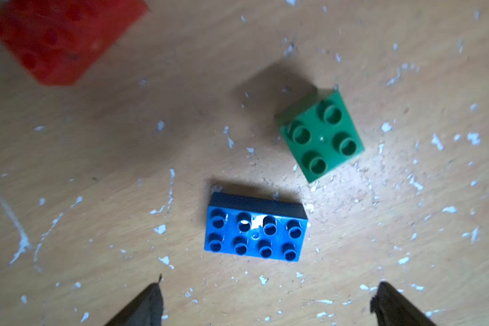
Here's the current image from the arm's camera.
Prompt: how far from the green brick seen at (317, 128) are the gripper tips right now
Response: 73 millimeters

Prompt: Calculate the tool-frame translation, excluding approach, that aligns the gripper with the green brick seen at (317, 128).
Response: right 25 millimeters, up 55 millimeters

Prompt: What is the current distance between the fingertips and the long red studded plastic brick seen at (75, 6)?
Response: 148 millimeters

